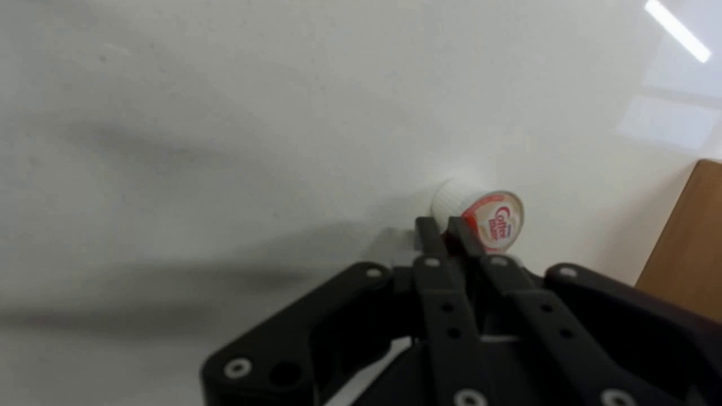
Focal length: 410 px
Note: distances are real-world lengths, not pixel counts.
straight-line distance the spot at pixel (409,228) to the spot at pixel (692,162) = 23.8 centimetres
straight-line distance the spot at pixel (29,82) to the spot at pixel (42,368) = 9.7 centimetres
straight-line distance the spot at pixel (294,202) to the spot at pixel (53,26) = 8.9 centimetres
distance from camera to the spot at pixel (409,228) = 19.5 centimetres
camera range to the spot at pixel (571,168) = 23.3 centimetres
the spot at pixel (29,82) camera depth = 11.1 centimetres
